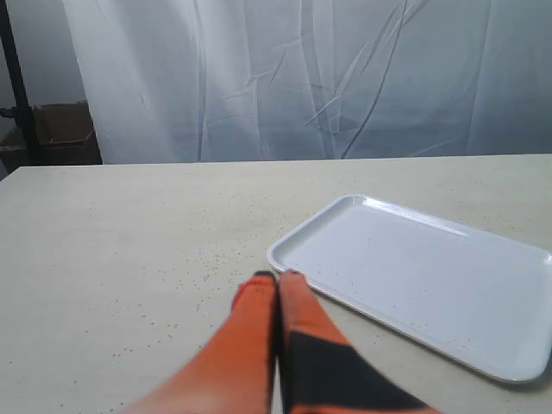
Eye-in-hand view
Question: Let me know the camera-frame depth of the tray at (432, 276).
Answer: Maybe 16.7 inches.

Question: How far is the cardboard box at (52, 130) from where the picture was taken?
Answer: 36.9 inches from the camera.

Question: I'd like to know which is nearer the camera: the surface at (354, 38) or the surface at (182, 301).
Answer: The surface at (182, 301).

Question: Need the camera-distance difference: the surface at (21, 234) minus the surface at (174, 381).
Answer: The surface at (21, 234) is farther by 18.0 inches.

